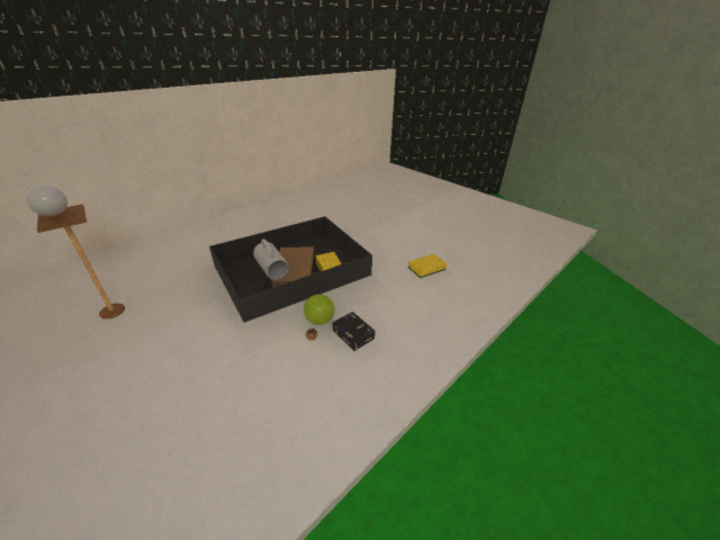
I wonder if the mug located at <270, 257> is further away from the camera than the box located at <353, 331>. True or false?
True
How far from the camera would you say the sponge located at <426, 266> is (cm)?
106.5
From this vantage point, how far off is point <291, 295> (cm)?
92.7
Say which is more distant from the camera: the ball located at <46, 200> or point <343, 287>.
point <343, 287>
Verify: point <450, 232> has smaller depth from the camera than point <579, 419>. True or false?
True
